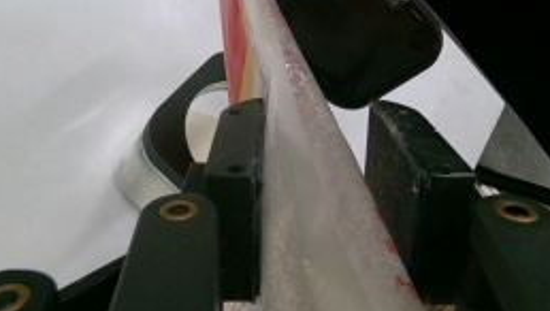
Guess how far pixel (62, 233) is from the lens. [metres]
I'd estimate 0.248 m.
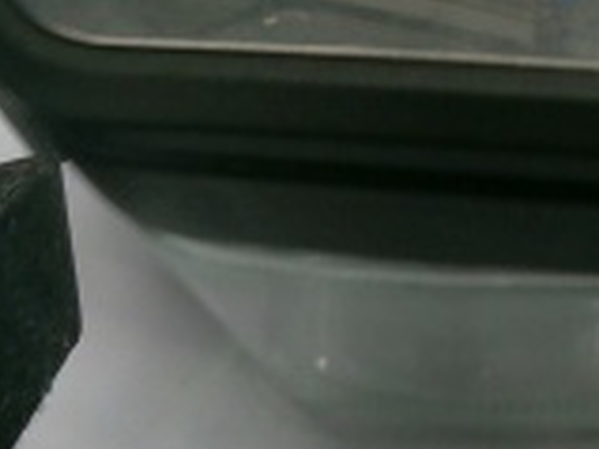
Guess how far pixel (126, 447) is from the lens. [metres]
I'd estimate 0.137 m.
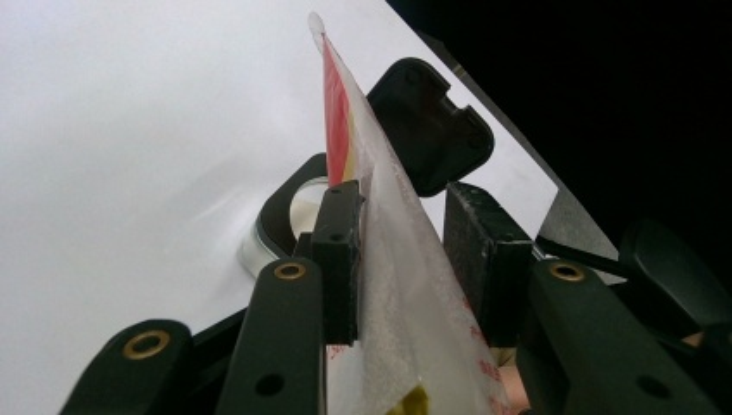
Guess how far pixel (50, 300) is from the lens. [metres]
I'd estimate 0.217 m.
